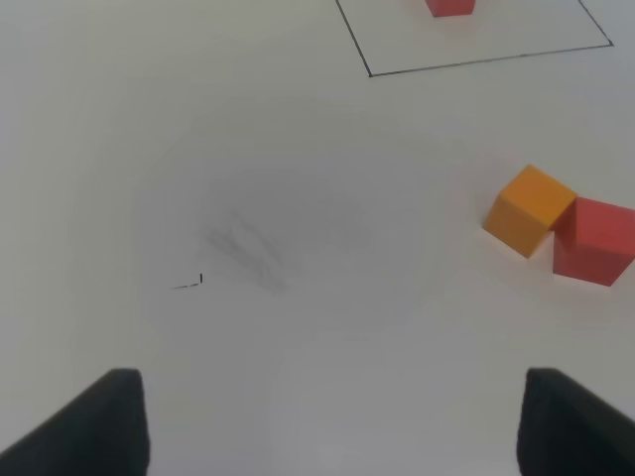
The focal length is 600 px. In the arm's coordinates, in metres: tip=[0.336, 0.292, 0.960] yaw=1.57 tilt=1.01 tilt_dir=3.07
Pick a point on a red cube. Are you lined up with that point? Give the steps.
Red cube: pixel (593, 243)
Spot straight below the gripper: below the image
Gap right in the image ≈ 0.185 m
Gap up in the image ≈ 0.165 m
Image right, in the arm's axes = (cos(yaw), sin(yaw)) = (cos(1.57), sin(1.57)) = (0.001, 1.000)
Image up, in the arm's axes = (-sin(yaw), cos(yaw)) = (-1.000, 0.001)
Move = gap right · image right + gap up · image up = 0.185 · (0.001, 1.000) + 0.165 · (-1.000, 0.001) = (-0.165, 0.185) m
New position = tip + move = (0.336, 0.292) + (-0.165, 0.185) = (0.171, 0.477) m
Length of the move = √((-0.165)² + 0.185²) = 0.248 m
Lined up (within 0.02 m)? 0.248 ≥ 0.02, so no
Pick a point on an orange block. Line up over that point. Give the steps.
Orange block: pixel (530, 205)
Spot straight below the gripper: below the image
Gap right in the image ≈ 0.149 m
Gap up in the image ≈ 0.190 m
Image right, in the arm's axes = (cos(yaw), sin(yaw)) = (cos(1.57), sin(1.57)) = (0.001, 1.000)
Image up, in the arm's axes = (-sin(yaw), cos(yaw)) = (-1.000, 0.001)
Move = gap right · image right + gap up · image up = 0.149 · (0.001, 1.000) + 0.190 · (-1.000, 0.001) = (-0.190, 0.149) m
New position = tip + move = (0.336, 0.292) + (-0.190, 0.149) = (0.146, 0.441) m
Length of the move = √((-0.190)² + 0.149²) = 0.241 m
Lined up before the move (within 0.02 m)? 0.241 ≥ 0.02, so no
